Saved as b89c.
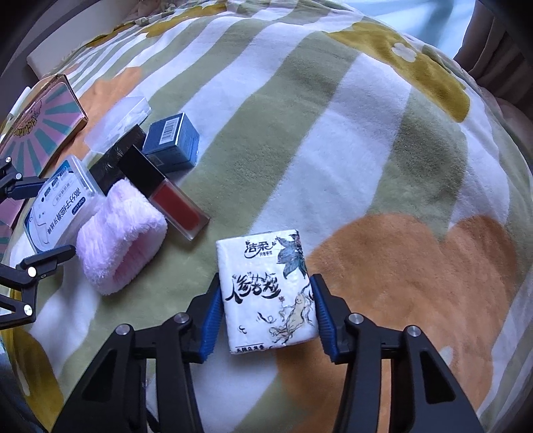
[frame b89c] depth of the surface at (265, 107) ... 16.3 cm
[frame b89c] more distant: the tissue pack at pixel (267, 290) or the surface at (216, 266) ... the surface at (216, 266)
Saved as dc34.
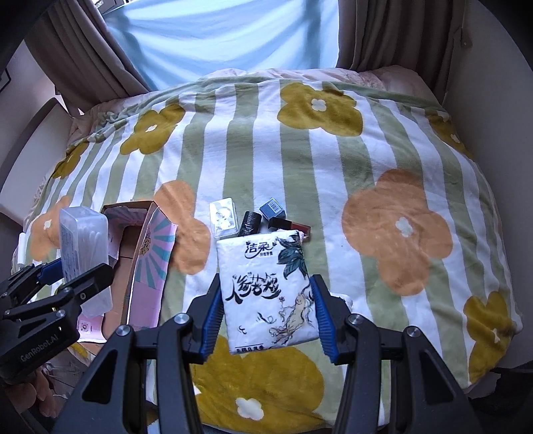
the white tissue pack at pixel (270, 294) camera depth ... 9.7 cm
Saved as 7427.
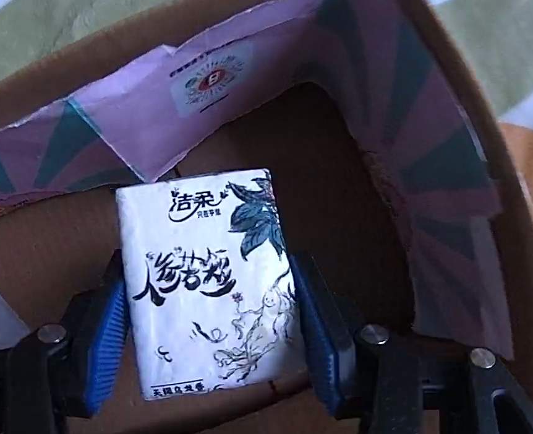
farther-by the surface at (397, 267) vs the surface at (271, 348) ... 7.9 cm
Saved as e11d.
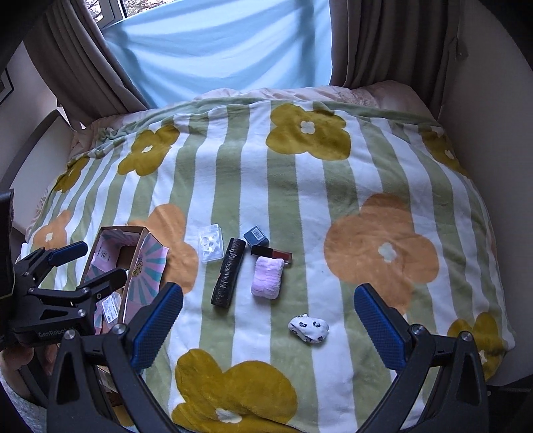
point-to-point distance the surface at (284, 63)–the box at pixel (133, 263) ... 103.9 cm
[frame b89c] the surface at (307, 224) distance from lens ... 13.4 cm
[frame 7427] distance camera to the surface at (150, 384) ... 9.2 cm
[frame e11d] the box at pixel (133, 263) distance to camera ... 33.4 cm
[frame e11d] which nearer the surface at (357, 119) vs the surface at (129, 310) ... the surface at (129, 310)
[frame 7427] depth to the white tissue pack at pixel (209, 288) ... 10.0 cm
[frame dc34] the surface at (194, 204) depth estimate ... 46.0 cm
